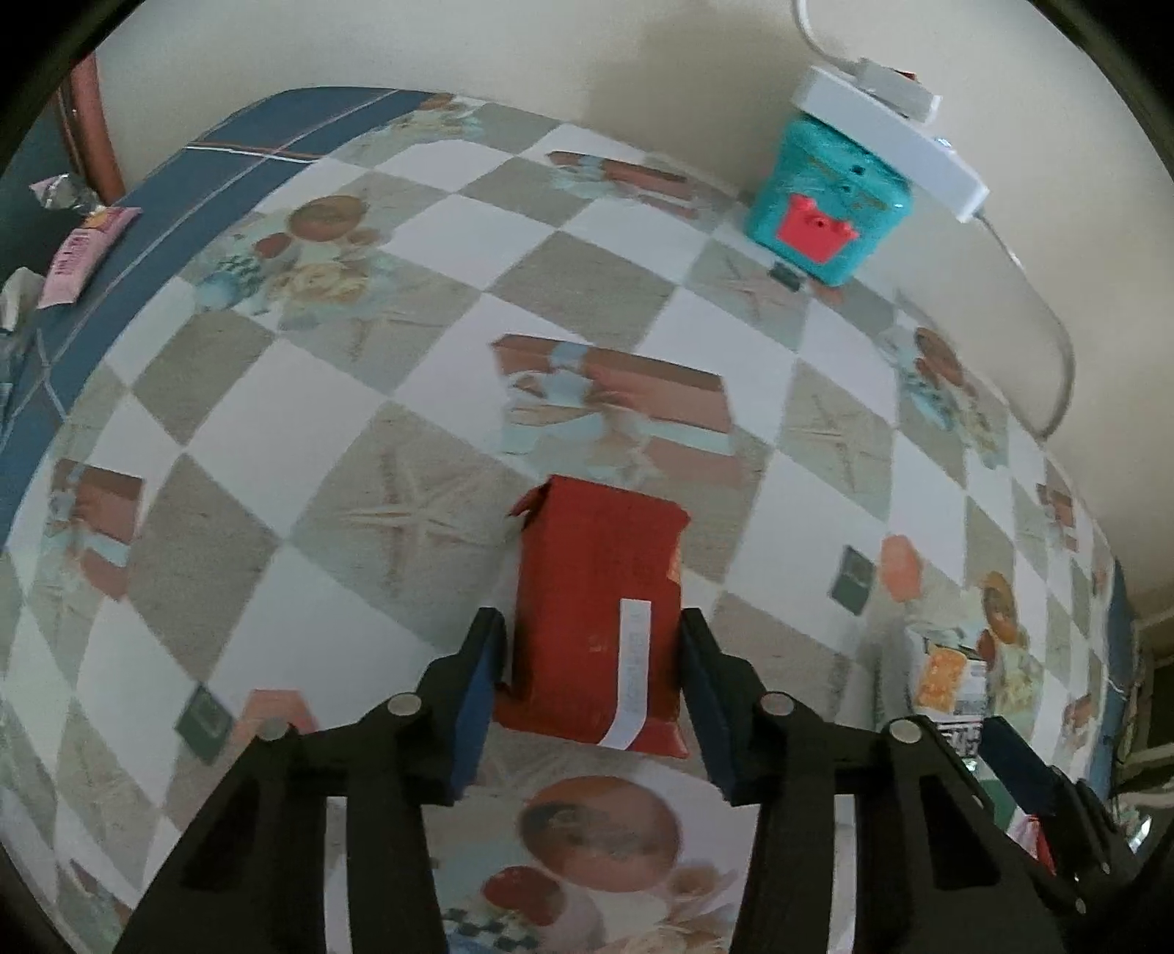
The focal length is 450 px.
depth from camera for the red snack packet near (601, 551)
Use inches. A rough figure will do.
4 inches

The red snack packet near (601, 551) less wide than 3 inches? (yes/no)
yes

